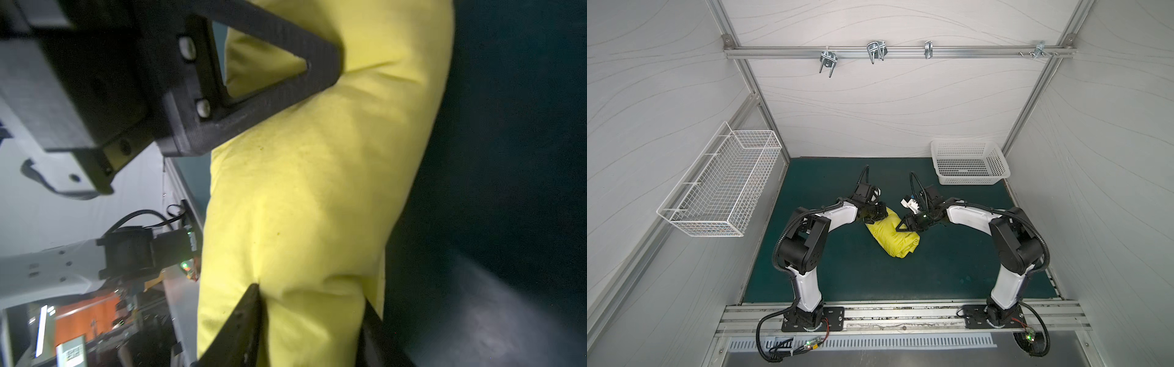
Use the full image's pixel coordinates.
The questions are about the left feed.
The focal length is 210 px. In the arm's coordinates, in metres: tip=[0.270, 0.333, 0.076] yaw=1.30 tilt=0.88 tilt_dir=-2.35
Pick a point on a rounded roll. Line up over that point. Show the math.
Rounded roll: pixel (318, 190)
Where the gripper would land: (298, 298)
Offset right in the picture ≈ 0.011 m
Offset up in the picture ≈ 0.049 m
Picture right, in the arm's axes = (cos(yaw), sin(yaw)) = (cos(1.30), sin(1.30)) = (0.267, 0.964)
Picture up, in the arm's axes = (-sin(yaw), cos(yaw)) = (-0.964, 0.267)
Move = offset right * picture right + offset up * picture up = 0.011 * (0.267, 0.964) + 0.049 * (-0.964, 0.267) = (-0.044, 0.024) m
Target = tip + move = (0.270, 0.333) + (-0.044, 0.024) = (0.226, 0.357) m
Length of the move = sqrt((-0.044)^2 + 0.024^2) = 0.050 m
Lined up before the move (within 0.02 m)? 0.050 >= 0.02, so no
